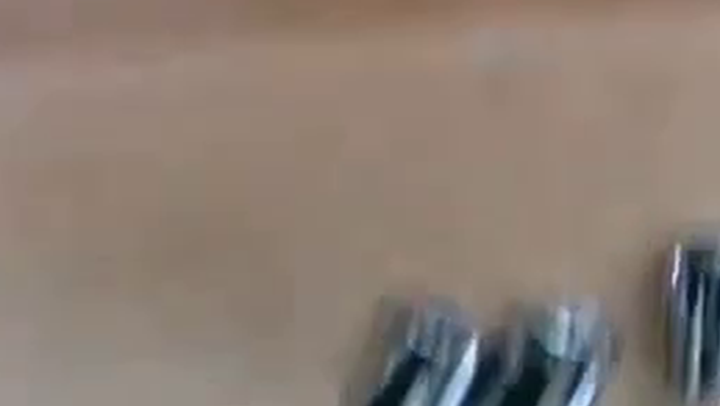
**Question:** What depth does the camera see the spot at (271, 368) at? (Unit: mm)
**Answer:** 125

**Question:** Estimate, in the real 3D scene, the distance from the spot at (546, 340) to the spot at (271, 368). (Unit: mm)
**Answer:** 39

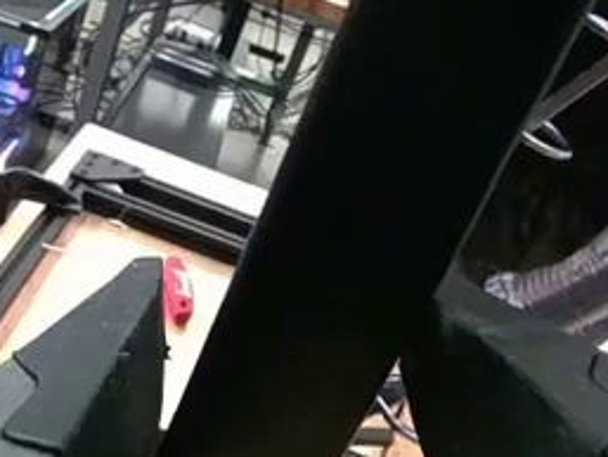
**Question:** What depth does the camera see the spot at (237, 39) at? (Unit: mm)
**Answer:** 3137

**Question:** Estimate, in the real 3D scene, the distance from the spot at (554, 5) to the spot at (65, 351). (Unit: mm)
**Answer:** 60

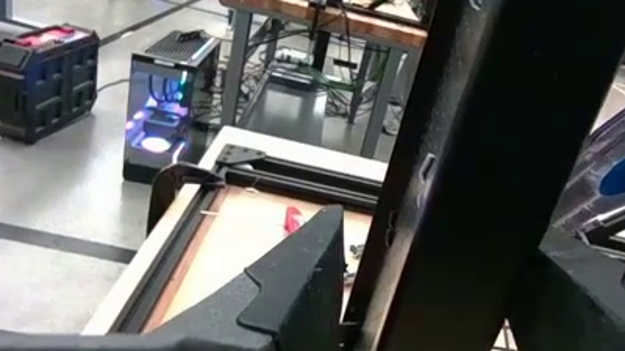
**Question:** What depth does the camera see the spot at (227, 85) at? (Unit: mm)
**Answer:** 1863

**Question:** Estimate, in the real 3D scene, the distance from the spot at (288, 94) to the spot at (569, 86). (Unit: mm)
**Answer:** 2782

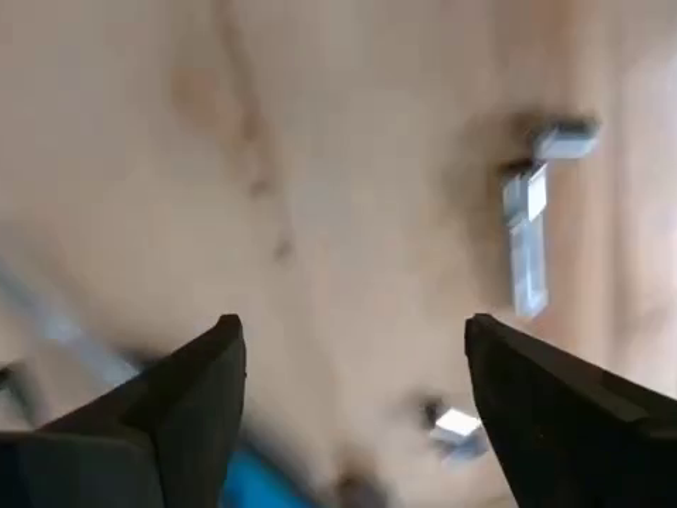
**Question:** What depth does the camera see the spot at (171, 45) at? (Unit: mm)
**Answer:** 142

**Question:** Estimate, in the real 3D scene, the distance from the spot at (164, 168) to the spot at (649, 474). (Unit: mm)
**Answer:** 152

